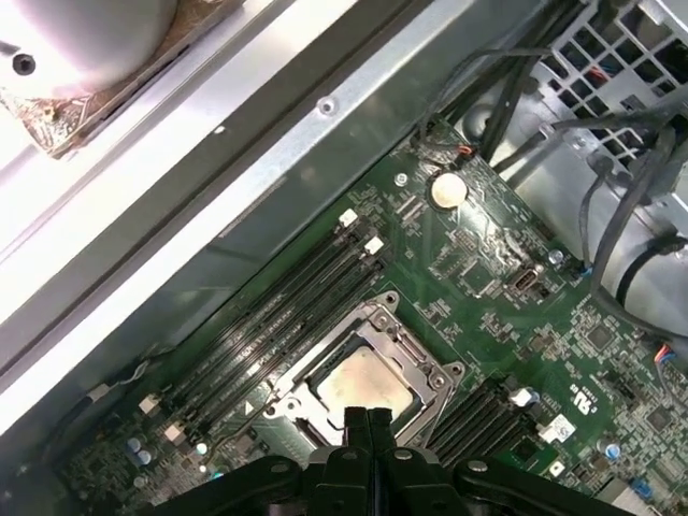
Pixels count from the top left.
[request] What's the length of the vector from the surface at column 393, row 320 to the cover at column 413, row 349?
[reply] 0.8 inches
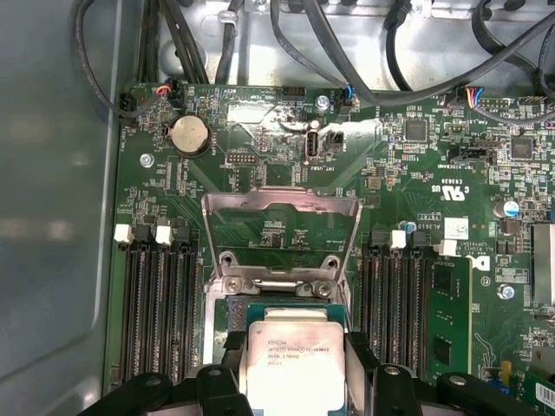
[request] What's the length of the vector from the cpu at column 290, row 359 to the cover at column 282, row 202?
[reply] 3.1 inches
